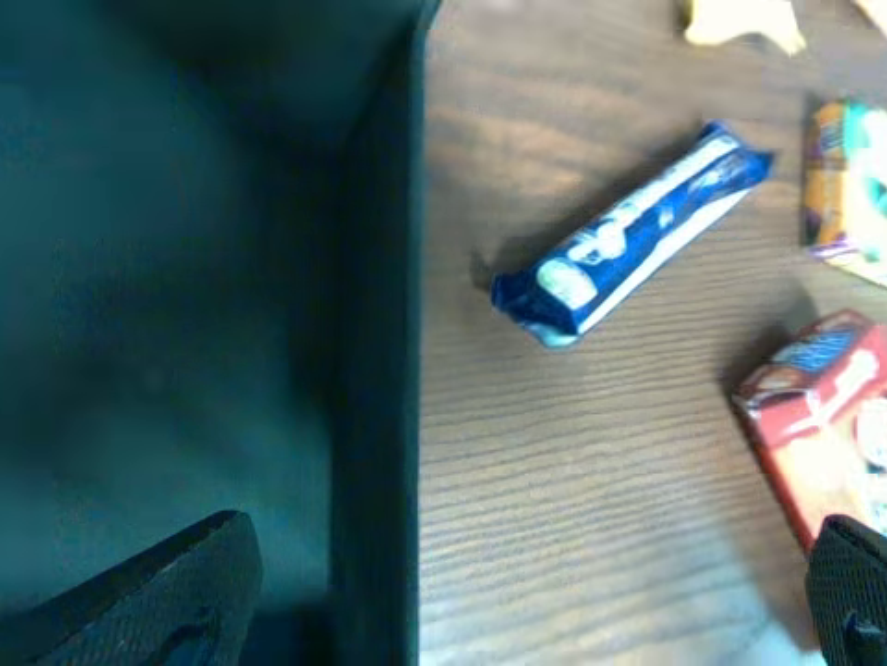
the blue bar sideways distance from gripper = Right by 4 cm
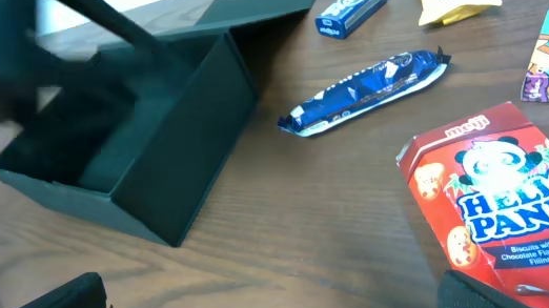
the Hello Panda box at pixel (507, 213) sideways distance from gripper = Right by 12 cm
